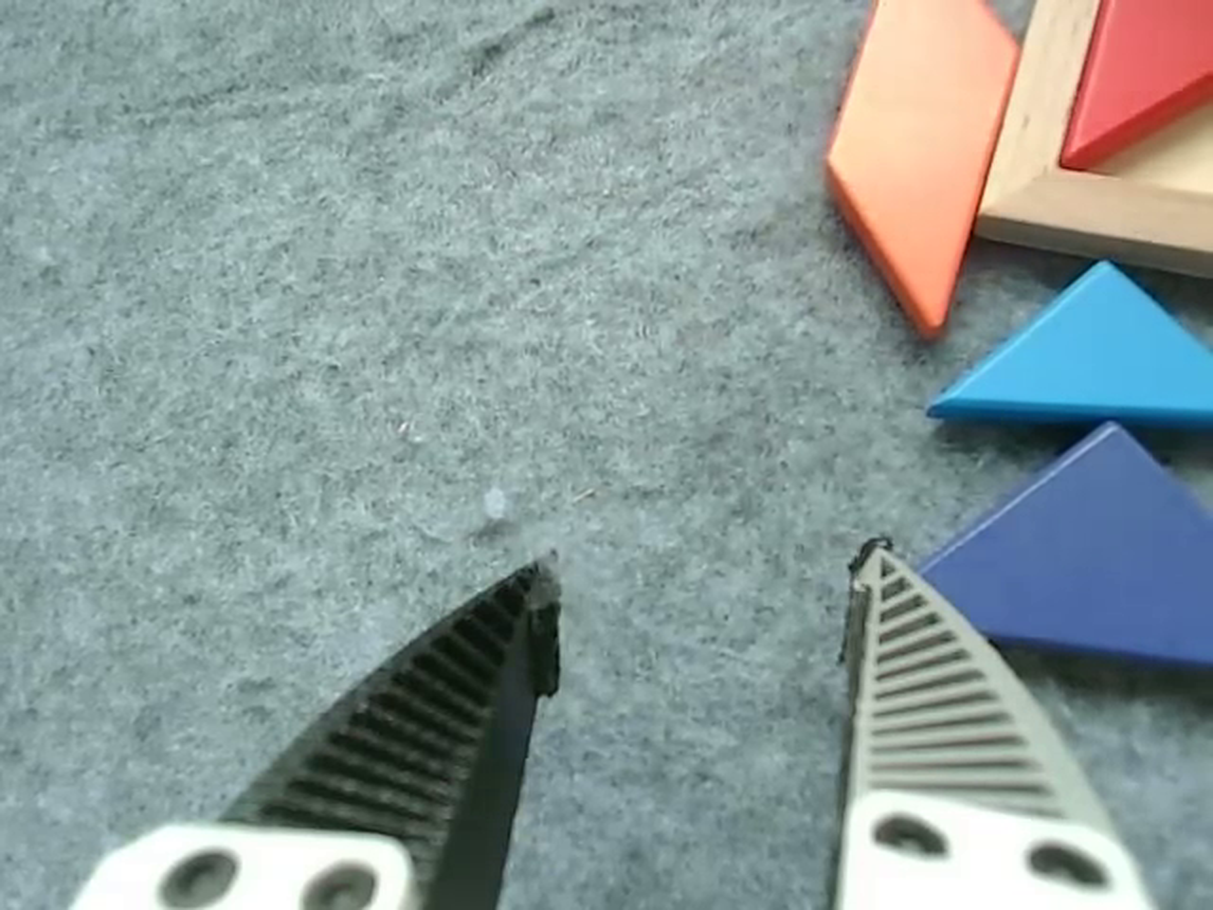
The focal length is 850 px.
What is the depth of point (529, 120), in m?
0.171
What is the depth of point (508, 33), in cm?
17.5
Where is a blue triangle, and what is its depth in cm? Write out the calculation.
Pixel: (1105, 355)
Endpoints: (1069, 421), (1074, 283)
Apparent span = √((1074 − 1069)² + (421 − 283)²) = 138 px
Real span ≈ 2.1 cm
Depth = focal length × real span ÷ apparent span = 850 × 2.1 ÷ 138 = 12.9 cm
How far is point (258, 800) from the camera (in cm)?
8.3
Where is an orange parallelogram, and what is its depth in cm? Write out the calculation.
Pixel: (916, 131)
Endpoints: (834, 135), (984, 176)
Apparent span = √((984 − 834)² + (176 − 135)²) = 156 px
Real span ≈ 2.5 cm
Depth = focal length × real span ÷ apparent span = 850 × 2.5 ÷ 156 = 13.6 cm
